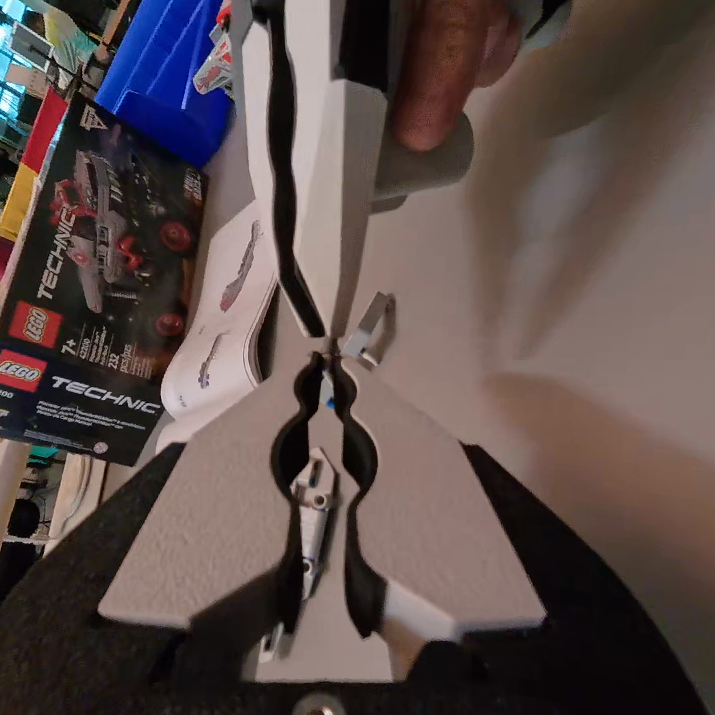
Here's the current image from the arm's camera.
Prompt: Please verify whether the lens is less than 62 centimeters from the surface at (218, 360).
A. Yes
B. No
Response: A.

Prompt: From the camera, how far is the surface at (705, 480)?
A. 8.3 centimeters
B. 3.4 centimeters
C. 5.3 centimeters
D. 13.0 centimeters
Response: D.

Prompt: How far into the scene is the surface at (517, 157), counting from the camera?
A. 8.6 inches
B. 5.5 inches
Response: A.

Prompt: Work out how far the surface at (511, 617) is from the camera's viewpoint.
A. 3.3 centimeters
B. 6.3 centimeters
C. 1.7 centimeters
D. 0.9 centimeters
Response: B.

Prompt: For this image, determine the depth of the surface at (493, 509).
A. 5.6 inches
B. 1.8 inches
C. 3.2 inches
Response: C.

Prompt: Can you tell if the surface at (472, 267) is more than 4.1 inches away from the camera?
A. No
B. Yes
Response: B.

